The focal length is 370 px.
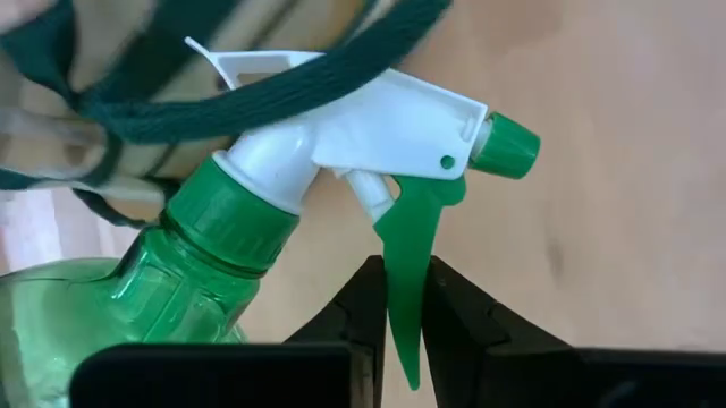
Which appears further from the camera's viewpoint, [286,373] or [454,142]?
[454,142]

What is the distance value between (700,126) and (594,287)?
10.0 cm

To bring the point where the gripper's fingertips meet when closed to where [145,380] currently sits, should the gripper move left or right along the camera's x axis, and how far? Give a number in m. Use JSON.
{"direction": "left", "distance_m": 0.032}

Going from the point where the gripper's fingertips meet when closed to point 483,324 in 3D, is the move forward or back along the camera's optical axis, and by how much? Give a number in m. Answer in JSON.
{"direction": "back", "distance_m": 0.044}

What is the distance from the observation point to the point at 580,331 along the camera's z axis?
204 millimetres

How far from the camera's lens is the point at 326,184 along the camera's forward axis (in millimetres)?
252

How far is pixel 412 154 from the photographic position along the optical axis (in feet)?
0.335

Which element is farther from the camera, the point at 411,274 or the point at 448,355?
the point at 411,274

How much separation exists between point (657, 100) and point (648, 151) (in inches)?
1.10

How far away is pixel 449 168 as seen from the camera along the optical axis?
102 millimetres

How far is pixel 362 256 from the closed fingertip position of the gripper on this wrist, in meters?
0.134

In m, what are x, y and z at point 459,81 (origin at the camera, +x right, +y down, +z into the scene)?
(0.058, -0.079, 0.228)

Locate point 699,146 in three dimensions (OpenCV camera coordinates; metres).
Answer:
(0.174, -0.032, 0.190)

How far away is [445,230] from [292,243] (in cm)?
10.6

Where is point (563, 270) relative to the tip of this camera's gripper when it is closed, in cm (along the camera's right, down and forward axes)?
(10.2, 1.7, 9.8)

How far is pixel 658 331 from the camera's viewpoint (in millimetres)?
193

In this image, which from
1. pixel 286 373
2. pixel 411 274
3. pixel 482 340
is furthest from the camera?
pixel 411 274

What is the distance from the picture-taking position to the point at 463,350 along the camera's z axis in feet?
0.225

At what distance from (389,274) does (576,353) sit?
6.5 centimetres

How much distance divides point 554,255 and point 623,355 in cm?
19.4

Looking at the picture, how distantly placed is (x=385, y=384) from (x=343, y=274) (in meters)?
0.075

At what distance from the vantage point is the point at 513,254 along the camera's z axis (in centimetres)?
21.6

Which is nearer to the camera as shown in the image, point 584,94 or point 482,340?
point 482,340

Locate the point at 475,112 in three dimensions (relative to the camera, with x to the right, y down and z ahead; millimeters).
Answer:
(30, -26, 101)

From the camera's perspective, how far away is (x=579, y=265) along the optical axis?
206 mm

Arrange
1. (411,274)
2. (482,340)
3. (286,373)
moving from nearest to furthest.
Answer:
(286,373)
(482,340)
(411,274)

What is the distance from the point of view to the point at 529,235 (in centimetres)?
21.4
